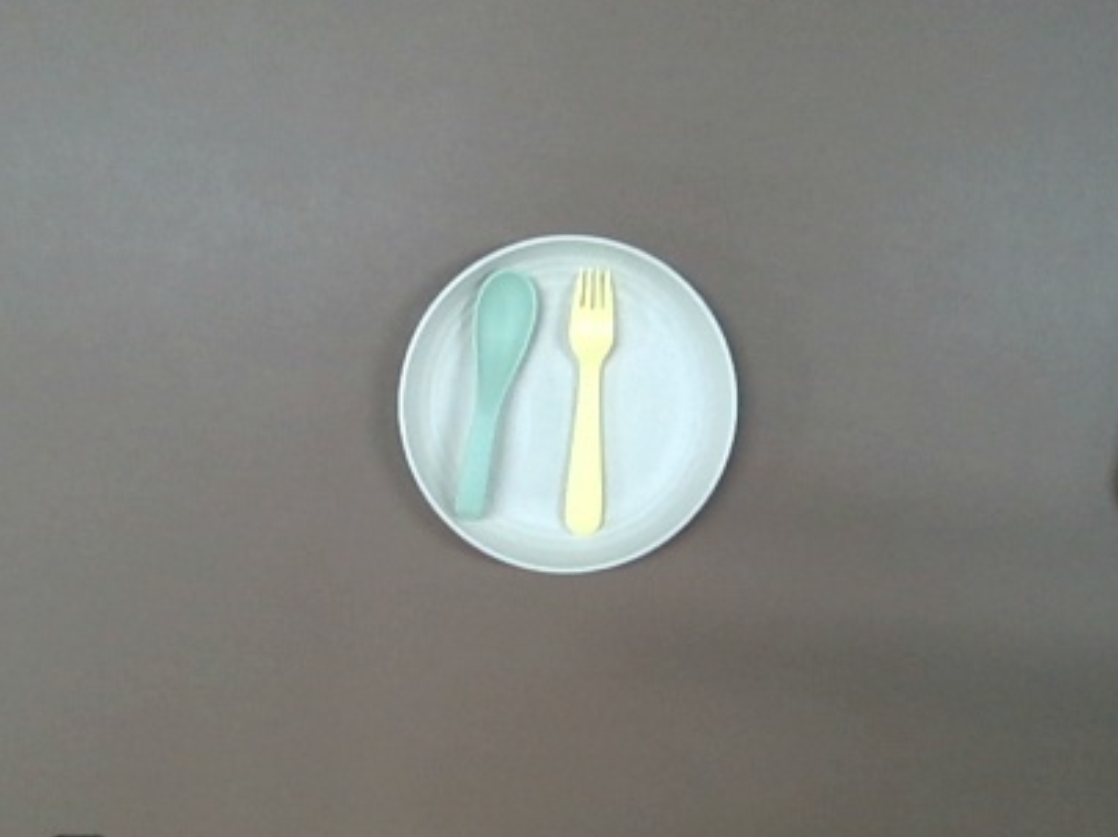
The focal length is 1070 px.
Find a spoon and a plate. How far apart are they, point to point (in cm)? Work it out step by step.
Spoon: pixel (489, 382), depth ≈ 64.4 cm
Plate: pixel (674, 368), depth ≈ 64.7 cm
Gap across the image ≈ 11.2 cm
Depth gap = 64.7 − 64.4 = 0.3 cm
Distance = √(gap across the image² + depth gap²) = √(11.2² + 0.3²) = 11.2 cm
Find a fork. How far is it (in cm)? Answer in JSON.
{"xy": [583, 393], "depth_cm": 64.6}
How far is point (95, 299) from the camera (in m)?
0.656
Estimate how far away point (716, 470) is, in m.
0.642
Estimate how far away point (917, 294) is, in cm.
63.7
